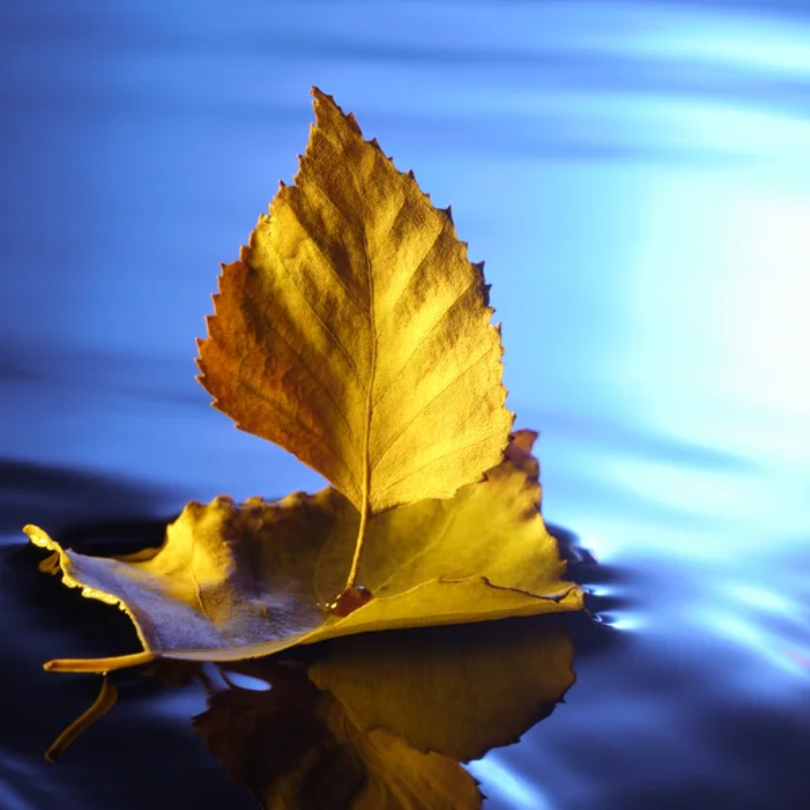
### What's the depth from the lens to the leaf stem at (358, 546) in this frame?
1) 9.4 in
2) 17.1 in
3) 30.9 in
1

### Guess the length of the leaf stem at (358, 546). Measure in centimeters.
1.1 cm

